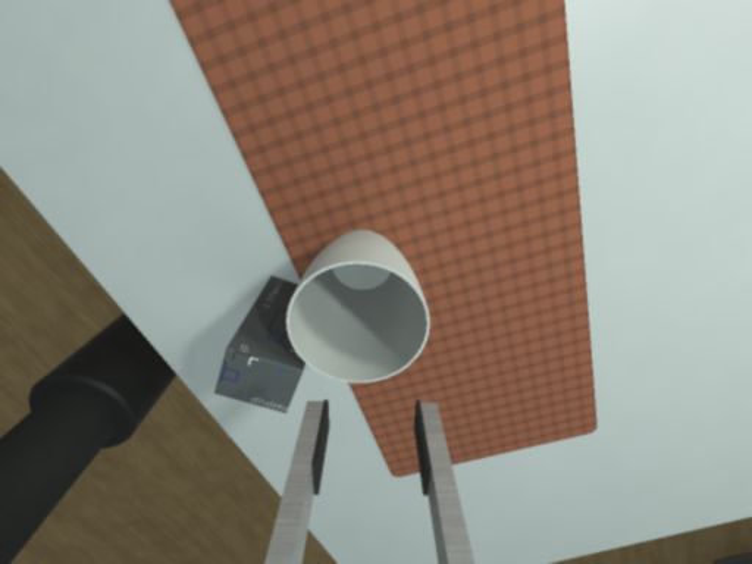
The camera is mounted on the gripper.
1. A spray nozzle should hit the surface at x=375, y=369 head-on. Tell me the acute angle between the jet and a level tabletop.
approx. 1 deg
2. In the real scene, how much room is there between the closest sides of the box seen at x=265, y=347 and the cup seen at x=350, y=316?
approx. 0.5 centimetres
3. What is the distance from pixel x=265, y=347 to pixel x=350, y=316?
approx. 7.0 centimetres
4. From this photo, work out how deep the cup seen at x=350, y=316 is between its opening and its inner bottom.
approx. 9.2 centimetres
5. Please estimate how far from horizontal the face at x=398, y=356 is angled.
approx. 88 deg
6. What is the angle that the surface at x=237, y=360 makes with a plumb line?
approx. 89 deg
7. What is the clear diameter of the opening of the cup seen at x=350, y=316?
approx. 7.3 centimetres
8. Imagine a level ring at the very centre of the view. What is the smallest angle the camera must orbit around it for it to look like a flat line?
approx. 65 deg
